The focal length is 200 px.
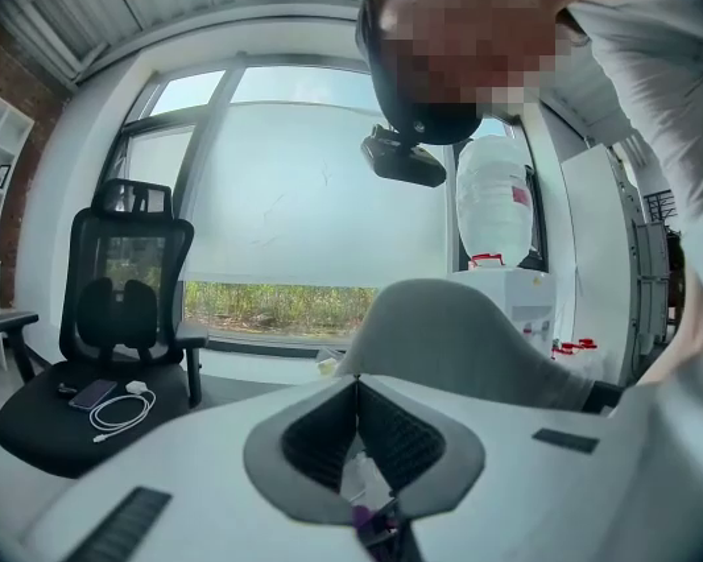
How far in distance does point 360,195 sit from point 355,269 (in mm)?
433

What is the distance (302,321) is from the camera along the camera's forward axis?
1.056 m

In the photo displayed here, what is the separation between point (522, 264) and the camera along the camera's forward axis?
47.19 inches

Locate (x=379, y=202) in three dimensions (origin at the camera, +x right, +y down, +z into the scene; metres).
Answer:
(0.162, -0.459, 1.100)

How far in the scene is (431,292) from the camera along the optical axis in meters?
0.349

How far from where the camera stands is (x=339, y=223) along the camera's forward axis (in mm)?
1070

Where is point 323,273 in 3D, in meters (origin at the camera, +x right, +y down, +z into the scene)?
(-0.149, -0.039, 1.056)

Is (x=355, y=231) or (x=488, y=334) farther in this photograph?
(x=355, y=231)

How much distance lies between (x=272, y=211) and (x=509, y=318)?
1.147 metres

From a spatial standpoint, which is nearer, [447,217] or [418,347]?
[418,347]

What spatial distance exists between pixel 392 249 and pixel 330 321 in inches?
20.94

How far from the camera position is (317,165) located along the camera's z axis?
41.63 inches

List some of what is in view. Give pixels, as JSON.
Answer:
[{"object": "coiled cable", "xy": [122, 409]}, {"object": "black office chair", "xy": [95, 334]}]

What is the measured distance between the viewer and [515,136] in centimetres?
127.0

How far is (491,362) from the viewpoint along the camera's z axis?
1.012 ft

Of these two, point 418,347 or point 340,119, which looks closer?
point 418,347

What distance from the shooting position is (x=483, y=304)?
0.344 meters

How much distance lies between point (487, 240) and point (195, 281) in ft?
4.584
